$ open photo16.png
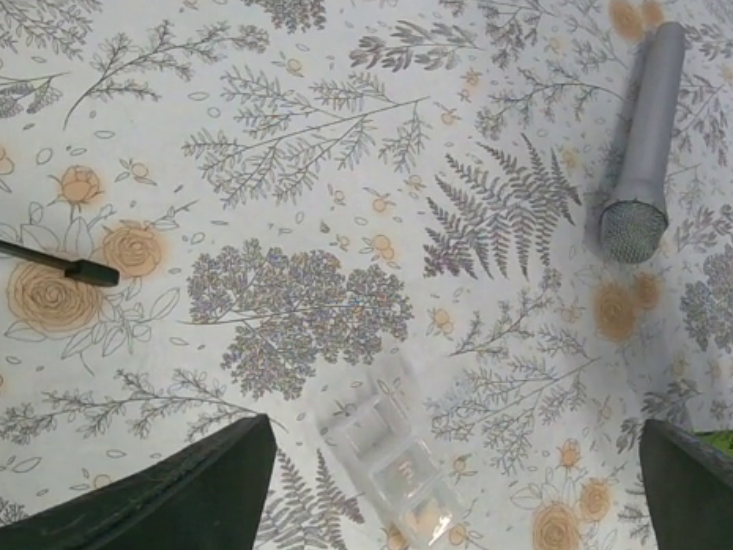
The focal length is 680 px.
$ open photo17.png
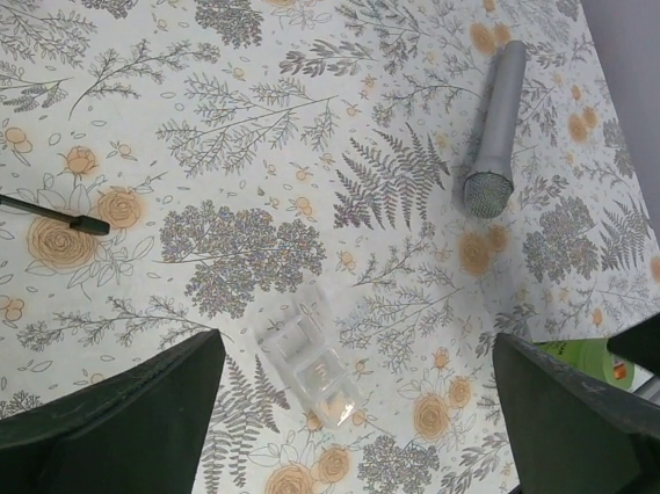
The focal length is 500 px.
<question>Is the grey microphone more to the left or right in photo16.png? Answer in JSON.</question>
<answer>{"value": "right"}</answer>
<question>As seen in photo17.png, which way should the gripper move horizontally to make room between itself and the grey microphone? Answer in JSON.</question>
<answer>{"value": "left"}</answer>
